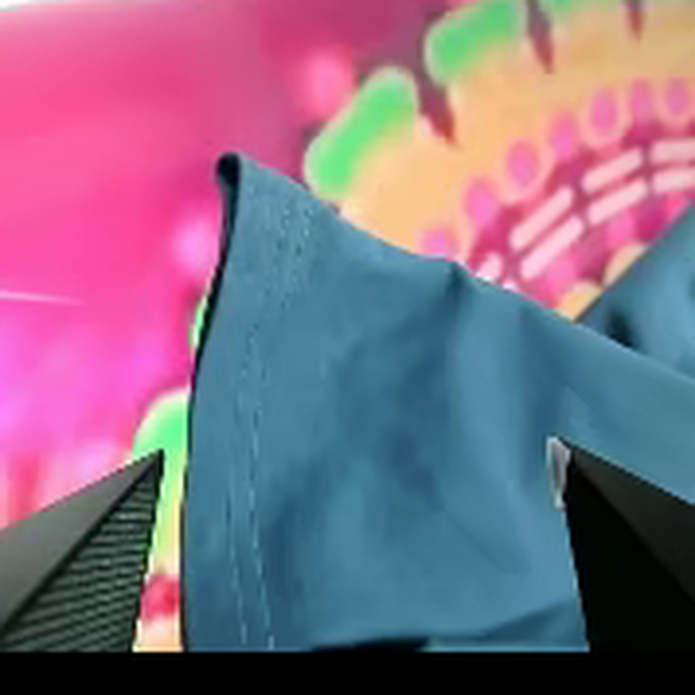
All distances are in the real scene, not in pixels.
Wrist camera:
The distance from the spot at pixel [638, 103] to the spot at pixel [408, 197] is 0.128 m.
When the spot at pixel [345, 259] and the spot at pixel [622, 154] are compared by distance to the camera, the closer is the spot at pixel [345, 259].
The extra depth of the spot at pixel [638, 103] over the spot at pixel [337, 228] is 0.088 m.
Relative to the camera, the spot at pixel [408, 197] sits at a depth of 0.313 m.
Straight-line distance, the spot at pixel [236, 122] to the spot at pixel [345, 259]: 0.054 m.
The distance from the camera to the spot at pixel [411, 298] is 0.309 m.
